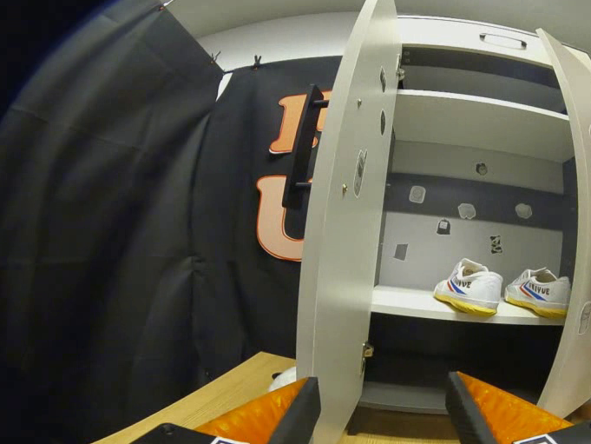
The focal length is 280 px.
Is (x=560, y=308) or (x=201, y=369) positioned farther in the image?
(x=201, y=369)

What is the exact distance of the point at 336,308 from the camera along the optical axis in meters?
0.25

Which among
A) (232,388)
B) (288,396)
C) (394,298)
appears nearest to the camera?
(288,396)

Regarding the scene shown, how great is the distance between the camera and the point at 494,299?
324mm

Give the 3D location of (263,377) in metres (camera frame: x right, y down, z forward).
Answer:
(-0.142, 0.555, 0.776)

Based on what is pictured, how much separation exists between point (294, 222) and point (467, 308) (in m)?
0.68

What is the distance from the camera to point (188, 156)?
3.268 ft

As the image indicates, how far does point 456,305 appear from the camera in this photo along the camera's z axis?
1.247 ft

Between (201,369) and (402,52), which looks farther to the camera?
(201,369)

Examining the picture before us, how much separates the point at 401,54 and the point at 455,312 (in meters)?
0.64

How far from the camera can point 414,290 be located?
60.8 centimetres

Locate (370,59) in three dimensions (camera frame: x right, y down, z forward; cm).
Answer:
(6.6, -21.4, 26.2)

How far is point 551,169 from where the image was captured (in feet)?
1.68

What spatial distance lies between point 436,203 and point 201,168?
0.85 metres

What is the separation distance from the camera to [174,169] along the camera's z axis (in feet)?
3.10

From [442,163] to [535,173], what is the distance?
0.904 ft

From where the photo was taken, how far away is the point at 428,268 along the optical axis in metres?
0.65

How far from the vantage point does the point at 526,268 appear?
0.54 metres

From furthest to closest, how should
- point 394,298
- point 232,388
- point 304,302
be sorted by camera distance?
point 232,388, point 394,298, point 304,302

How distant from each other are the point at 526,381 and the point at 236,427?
757 millimetres

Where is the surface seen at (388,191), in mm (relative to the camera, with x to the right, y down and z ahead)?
(241, -95, 703)

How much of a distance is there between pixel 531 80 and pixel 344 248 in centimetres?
67.5

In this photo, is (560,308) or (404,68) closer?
(560,308)
